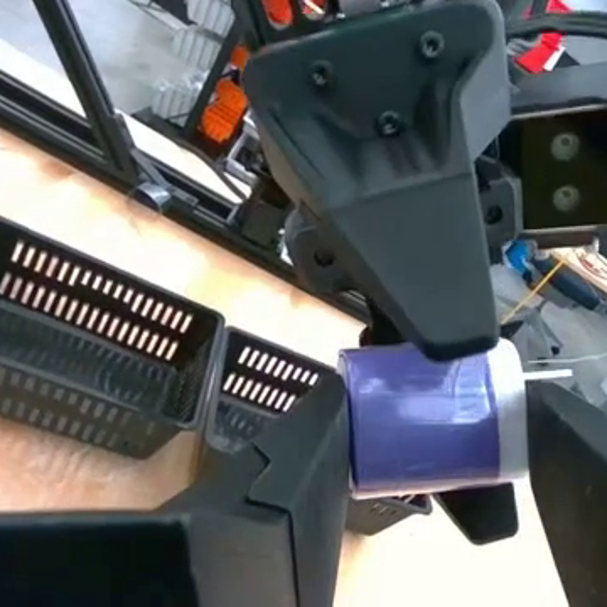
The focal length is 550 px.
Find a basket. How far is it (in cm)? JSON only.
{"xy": [44, 344], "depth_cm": 33.1}
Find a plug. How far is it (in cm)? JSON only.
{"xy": [429, 418], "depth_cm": 8.2}
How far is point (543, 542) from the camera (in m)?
0.479
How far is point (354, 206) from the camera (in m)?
0.091
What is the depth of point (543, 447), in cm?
8.9
